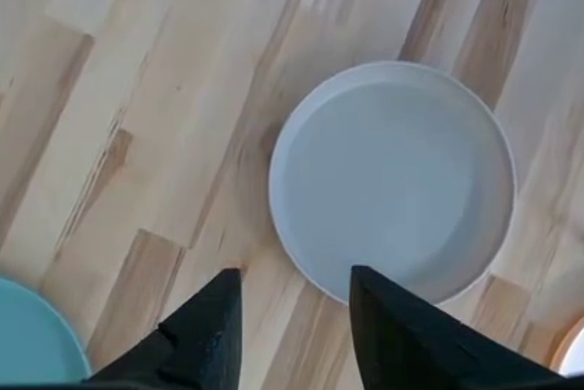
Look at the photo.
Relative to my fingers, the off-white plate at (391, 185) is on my right.
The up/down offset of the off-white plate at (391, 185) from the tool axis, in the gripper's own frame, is 5.7 centimeters down.
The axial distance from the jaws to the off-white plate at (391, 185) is 25.3 centimeters.
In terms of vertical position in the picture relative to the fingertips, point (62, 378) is further down.
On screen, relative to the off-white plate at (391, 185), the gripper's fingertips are lower.
